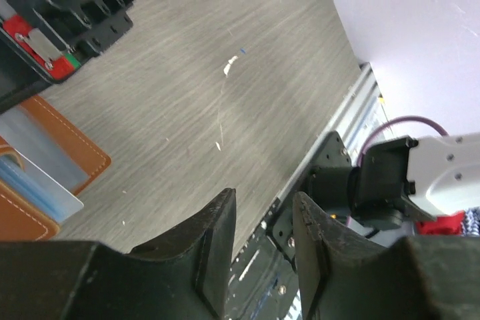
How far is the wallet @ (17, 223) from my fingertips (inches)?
4.2 inches

